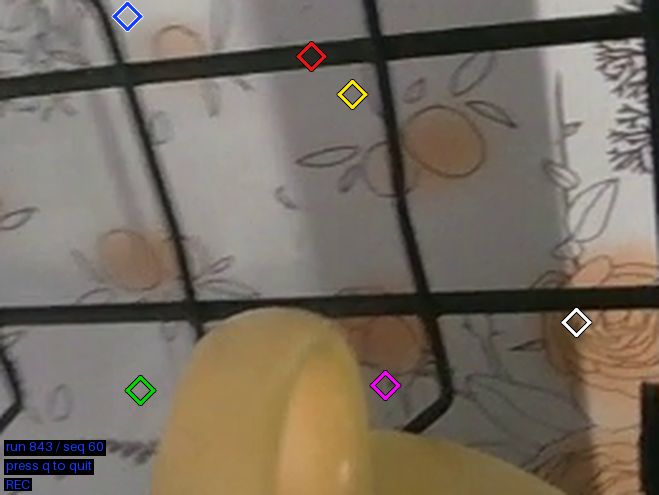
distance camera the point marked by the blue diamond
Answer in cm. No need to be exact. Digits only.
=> 16
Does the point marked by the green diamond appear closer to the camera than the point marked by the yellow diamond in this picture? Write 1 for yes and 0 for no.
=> 0
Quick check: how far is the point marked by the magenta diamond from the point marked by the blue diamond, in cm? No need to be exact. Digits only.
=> 8
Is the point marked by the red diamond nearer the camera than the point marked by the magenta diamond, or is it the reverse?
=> point marked by the red diamond
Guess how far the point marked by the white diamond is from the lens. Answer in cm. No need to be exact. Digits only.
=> 18
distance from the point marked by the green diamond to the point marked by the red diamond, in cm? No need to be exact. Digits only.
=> 8
